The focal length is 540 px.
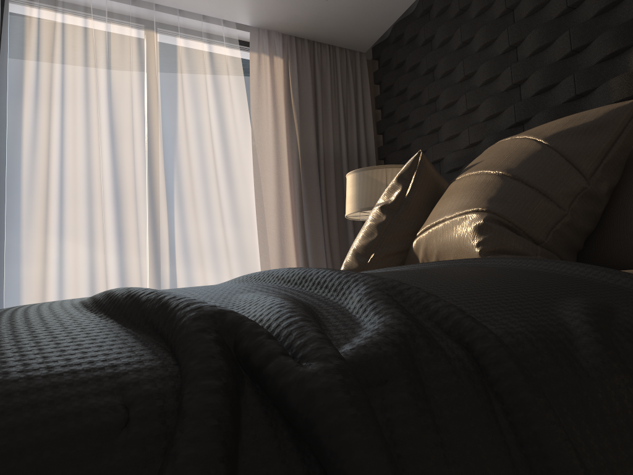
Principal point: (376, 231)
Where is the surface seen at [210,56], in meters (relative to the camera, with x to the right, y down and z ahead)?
(-1.12, -1.19, 3.69)

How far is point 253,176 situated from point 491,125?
169 cm

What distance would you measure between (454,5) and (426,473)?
3310mm

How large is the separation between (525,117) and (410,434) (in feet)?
8.39

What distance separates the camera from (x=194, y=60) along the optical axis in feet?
11.8

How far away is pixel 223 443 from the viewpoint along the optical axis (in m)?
0.24

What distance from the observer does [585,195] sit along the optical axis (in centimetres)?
121

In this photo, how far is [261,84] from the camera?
3.80 metres

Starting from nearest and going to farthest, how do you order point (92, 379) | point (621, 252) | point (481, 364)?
point (92, 379) < point (481, 364) < point (621, 252)

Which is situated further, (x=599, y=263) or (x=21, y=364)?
(x=599, y=263)

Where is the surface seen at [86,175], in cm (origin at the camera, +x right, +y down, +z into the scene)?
(-168, -33, 315)

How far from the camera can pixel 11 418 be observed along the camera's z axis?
23cm

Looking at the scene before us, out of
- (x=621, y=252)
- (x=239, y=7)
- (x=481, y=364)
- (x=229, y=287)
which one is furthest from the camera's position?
(x=239, y=7)

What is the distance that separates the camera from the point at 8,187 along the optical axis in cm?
294

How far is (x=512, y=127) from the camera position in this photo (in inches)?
109

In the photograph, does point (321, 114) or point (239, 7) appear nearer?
point (239, 7)

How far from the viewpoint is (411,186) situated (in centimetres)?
154

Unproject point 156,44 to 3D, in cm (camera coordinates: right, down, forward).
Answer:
(-142, -121, 351)

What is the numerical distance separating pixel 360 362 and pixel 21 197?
3.31 meters

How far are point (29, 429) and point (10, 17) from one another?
11.9ft

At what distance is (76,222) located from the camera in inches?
122

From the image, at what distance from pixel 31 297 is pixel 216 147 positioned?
4.64ft

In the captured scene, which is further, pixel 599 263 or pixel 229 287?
pixel 599 263
